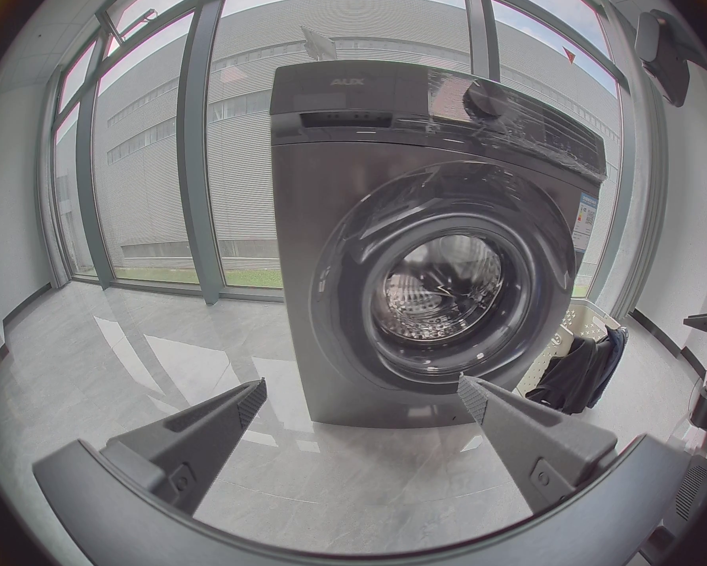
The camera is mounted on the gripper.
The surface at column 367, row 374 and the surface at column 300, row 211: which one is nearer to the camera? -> The surface at column 300, row 211
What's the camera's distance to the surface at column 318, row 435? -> About 53.9 centimetres
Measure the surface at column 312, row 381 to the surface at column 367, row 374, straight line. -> About 13.7 centimetres
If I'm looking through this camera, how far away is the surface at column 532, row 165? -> About 21.4 centimetres
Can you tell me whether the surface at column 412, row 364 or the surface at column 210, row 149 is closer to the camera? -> The surface at column 412, row 364
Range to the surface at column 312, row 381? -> About 45.8 centimetres
